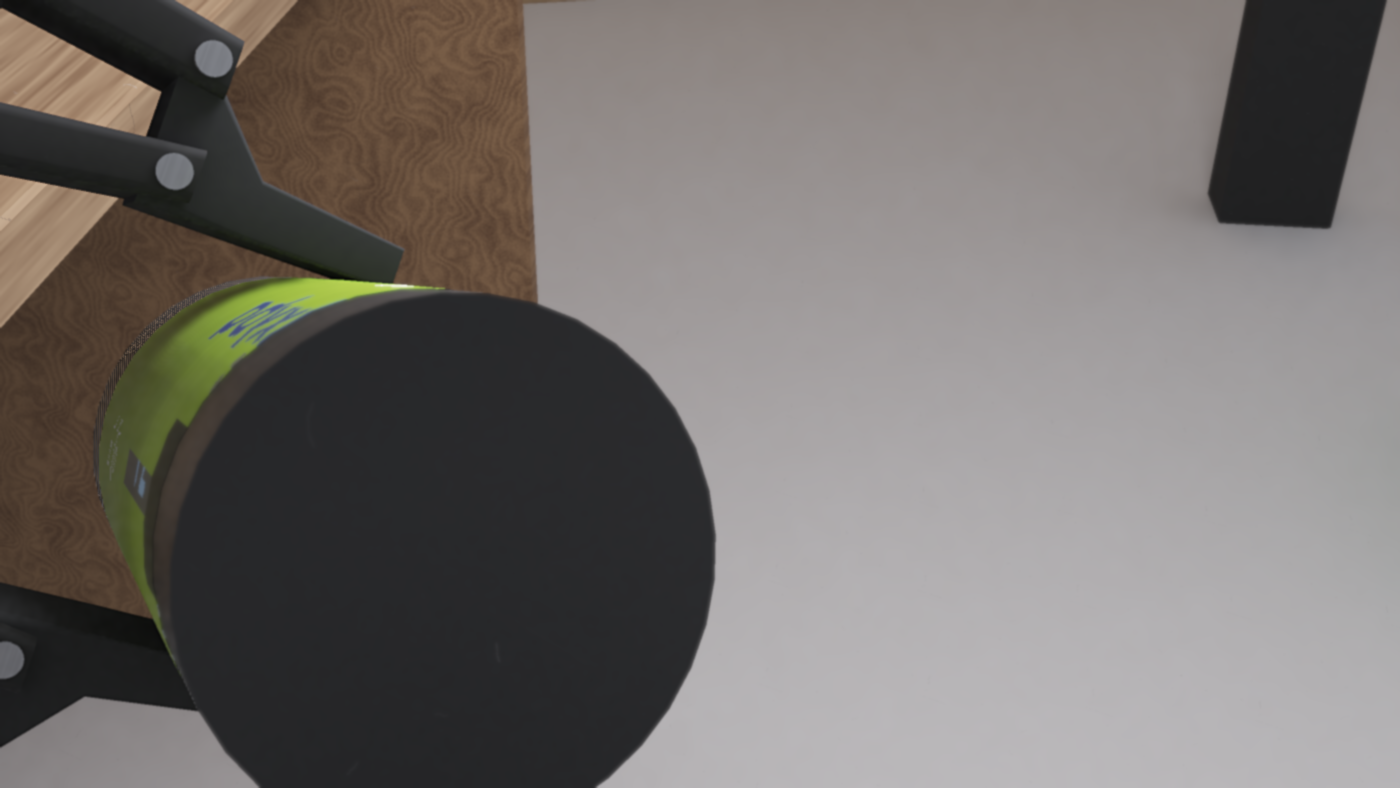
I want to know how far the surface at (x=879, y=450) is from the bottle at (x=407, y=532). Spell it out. One thousand eight hundred three millimetres.
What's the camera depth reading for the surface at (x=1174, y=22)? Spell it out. Three thousand one hundred eighty-eight millimetres.
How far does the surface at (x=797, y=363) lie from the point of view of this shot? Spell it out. Two thousand one hundred three millimetres.
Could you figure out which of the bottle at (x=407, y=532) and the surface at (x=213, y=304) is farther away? The surface at (x=213, y=304).
